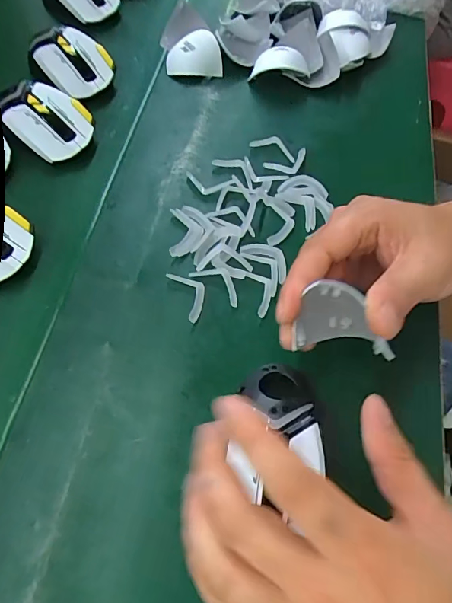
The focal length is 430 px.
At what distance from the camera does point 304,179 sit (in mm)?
400

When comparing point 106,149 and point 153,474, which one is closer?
point 153,474

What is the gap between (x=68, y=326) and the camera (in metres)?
0.335

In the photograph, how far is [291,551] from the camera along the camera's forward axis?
185mm

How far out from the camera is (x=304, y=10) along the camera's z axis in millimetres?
484

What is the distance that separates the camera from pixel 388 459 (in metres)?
0.218

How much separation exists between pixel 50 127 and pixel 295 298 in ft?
0.955

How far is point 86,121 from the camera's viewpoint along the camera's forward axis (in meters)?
0.401

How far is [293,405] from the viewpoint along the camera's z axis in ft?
0.913

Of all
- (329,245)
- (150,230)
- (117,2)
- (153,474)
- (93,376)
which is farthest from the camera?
(117,2)

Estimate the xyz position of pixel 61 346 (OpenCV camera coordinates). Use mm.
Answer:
(-126, 34, 327)

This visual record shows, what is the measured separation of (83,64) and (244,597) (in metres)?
0.468

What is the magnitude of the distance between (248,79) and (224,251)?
226mm

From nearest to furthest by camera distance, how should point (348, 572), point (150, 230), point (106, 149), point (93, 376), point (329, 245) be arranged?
point (348, 572), point (329, 245), point (93, 376), point (150, 230), point (106, 149)

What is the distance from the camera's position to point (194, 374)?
0.319 metres

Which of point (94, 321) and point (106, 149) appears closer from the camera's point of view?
point (94, 321)

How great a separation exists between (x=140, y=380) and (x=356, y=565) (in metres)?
0.188

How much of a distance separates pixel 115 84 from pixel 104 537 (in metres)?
0.426

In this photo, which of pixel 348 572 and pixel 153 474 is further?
pixel 153 474

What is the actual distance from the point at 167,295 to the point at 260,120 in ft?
0.704

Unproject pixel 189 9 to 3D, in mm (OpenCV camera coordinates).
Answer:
(-40, -317, 467)

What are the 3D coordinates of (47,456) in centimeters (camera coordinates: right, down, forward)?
(-11.9, 10.3, 28.6)

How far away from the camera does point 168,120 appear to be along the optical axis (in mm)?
427
